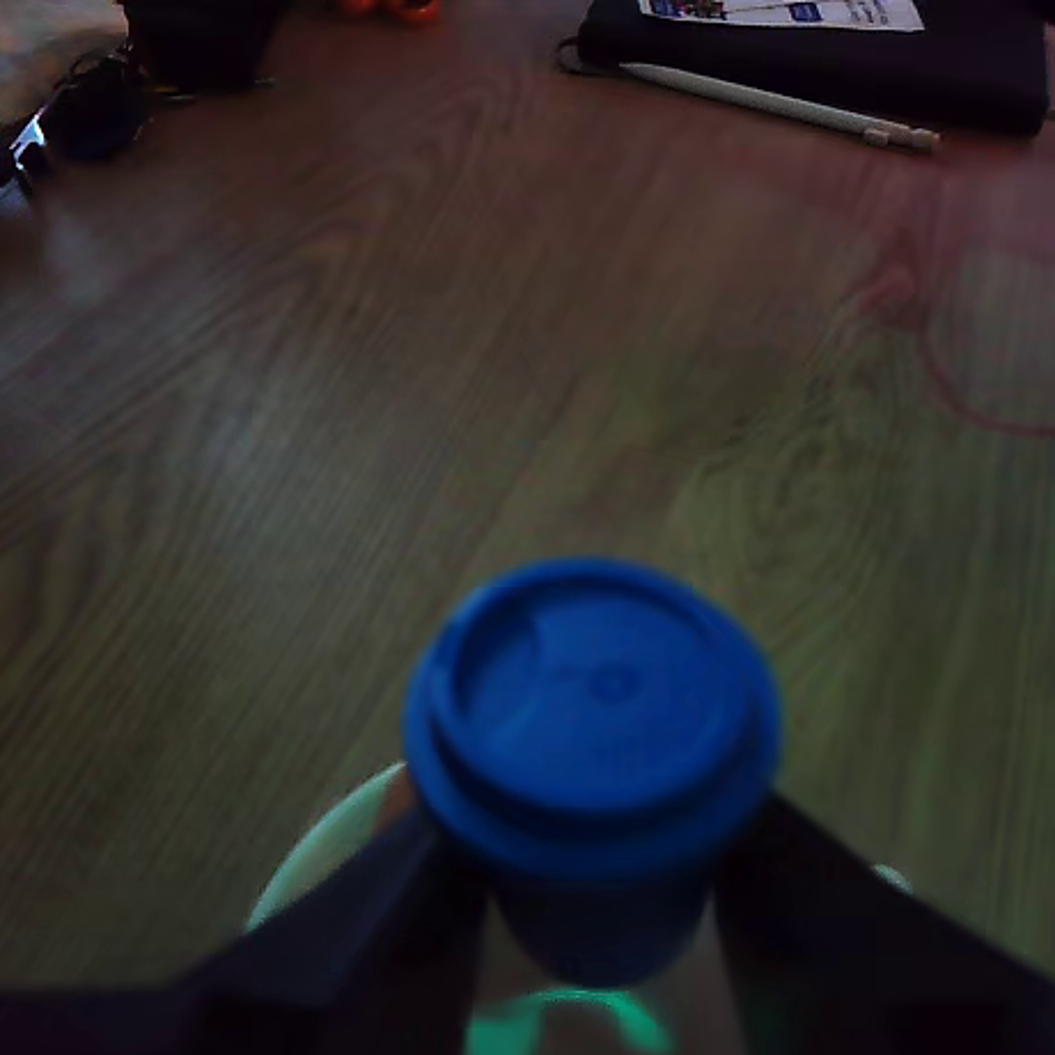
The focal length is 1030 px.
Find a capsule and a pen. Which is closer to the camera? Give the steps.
Capsule: pixel (590, 730), depth ≈ 9.3 cm
Pen: pixel (780, 106), depth ≈ 45.9 cm
Comparison: 9.3 < 45.9
Closer to the camera: capsule
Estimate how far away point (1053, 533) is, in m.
0.304
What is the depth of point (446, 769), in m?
0.094
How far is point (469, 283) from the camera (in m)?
0.370
